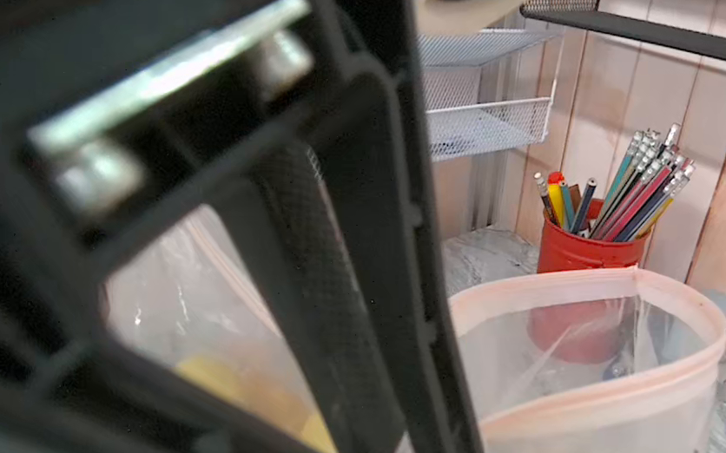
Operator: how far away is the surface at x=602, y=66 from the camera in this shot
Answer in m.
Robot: roughly 0.628 meters
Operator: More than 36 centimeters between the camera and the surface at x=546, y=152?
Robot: yes
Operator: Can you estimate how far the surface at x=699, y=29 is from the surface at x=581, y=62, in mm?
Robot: roughly 144 millimeters
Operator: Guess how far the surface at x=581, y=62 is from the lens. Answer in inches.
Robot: roughly 25.6 inches
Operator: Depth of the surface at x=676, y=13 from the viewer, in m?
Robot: roughly 0.543 meters
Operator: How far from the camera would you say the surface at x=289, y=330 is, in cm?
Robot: roughly 8.2 centimeters
